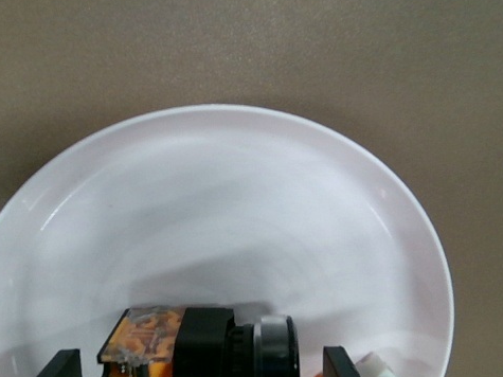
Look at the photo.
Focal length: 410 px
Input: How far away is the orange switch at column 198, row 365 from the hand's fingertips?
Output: 2.5 cm
